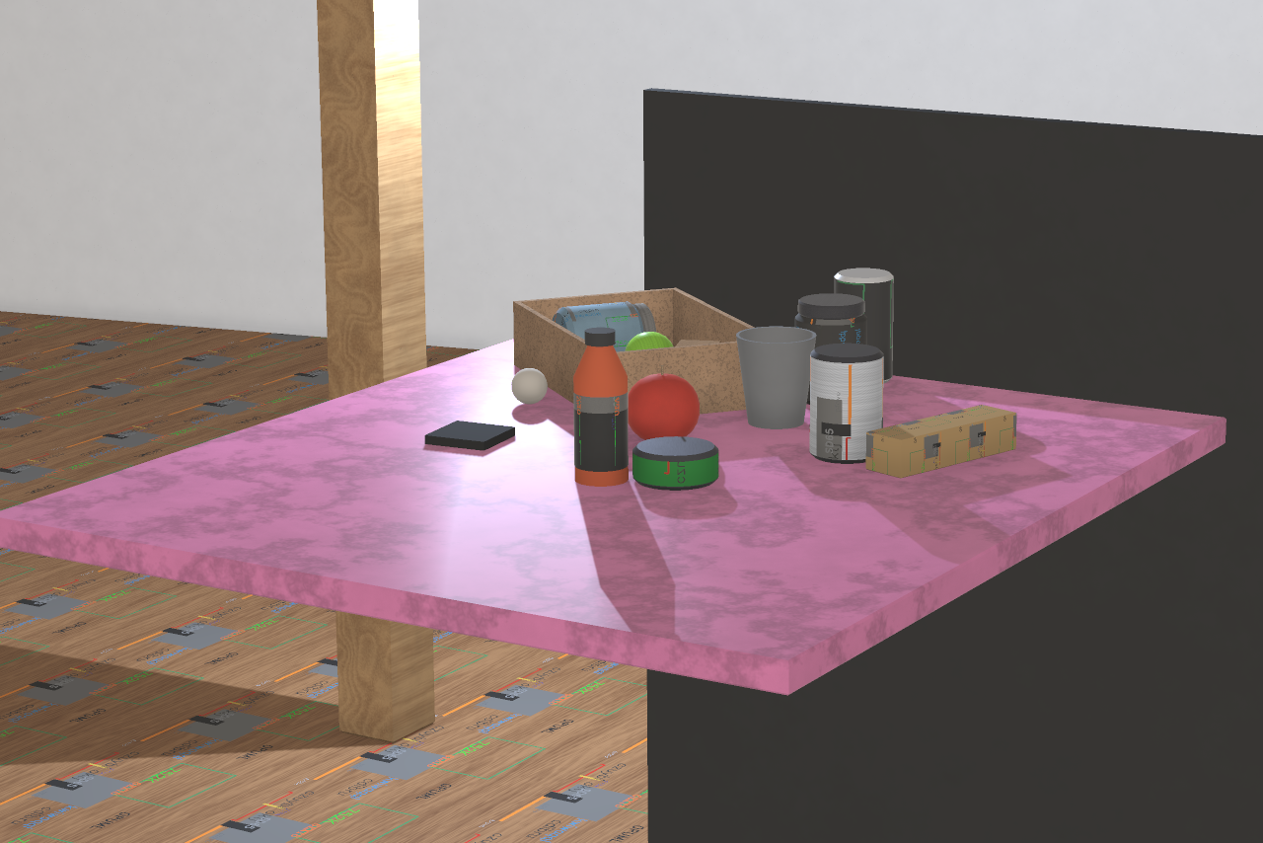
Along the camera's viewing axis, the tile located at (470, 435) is 3.28 m out.
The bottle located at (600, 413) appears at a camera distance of 3.10 m.
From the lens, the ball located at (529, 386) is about 3.43 m away.
